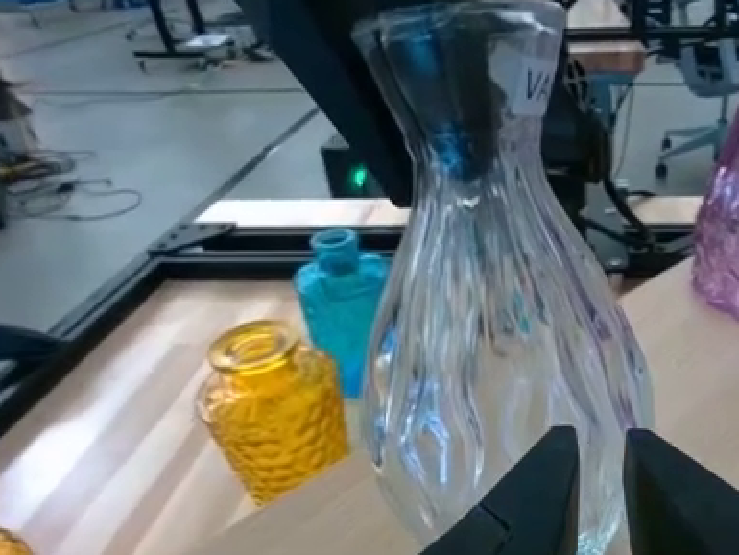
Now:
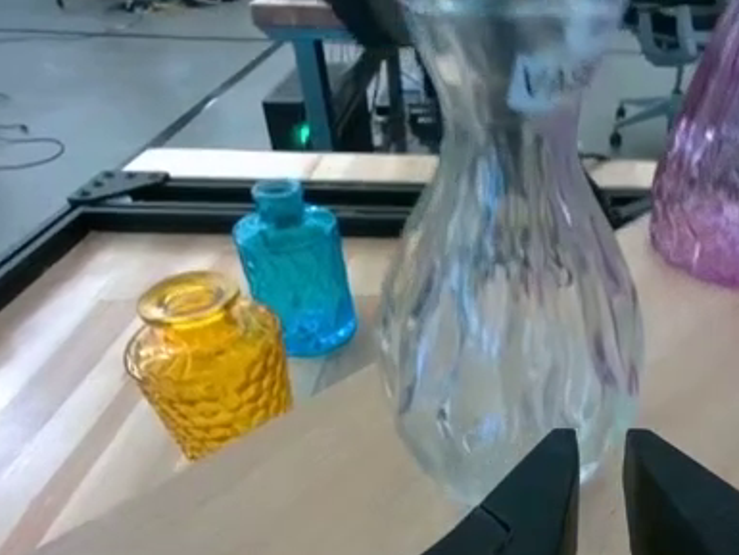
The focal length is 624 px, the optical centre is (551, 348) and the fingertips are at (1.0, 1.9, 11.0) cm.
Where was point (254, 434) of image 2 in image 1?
[317, 481]
